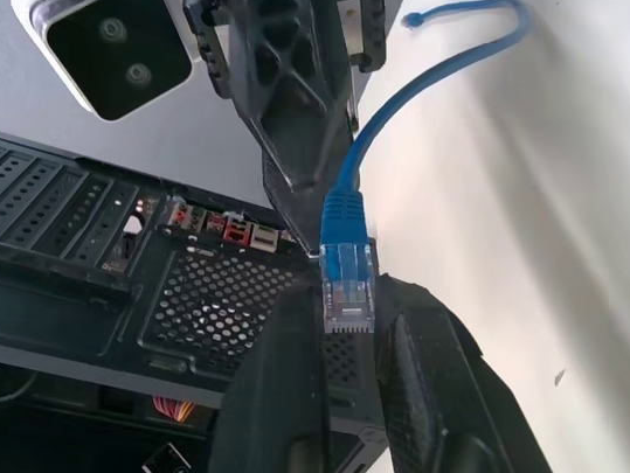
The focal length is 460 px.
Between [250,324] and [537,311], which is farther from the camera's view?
[250,324]

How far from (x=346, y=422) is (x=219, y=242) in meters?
0.16

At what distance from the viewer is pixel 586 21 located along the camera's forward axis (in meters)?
0.21

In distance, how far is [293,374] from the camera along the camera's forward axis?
0.211ft

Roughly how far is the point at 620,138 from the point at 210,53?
14.8cm

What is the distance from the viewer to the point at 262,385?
2.51 inches

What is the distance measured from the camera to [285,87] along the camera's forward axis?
0.320 feet

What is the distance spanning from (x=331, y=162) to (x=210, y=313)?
217 millimetres

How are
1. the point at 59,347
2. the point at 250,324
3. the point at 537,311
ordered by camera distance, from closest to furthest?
the point at 537,311 < the point at 59,347 < the point at 250,324

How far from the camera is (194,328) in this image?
28.1 centimetres

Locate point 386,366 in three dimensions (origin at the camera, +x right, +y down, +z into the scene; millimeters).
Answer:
(13, 23, 81)

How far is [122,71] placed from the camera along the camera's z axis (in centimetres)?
15.4

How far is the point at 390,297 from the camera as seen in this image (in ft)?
0.27

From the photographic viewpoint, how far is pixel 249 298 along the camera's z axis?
0.31 m

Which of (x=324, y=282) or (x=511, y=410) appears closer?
(x=511, y=410)

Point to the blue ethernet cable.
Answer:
(348, 291)

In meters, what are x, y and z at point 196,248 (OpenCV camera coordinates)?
(-0.086, 0.009, 0.335)

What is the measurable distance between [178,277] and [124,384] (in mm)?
79
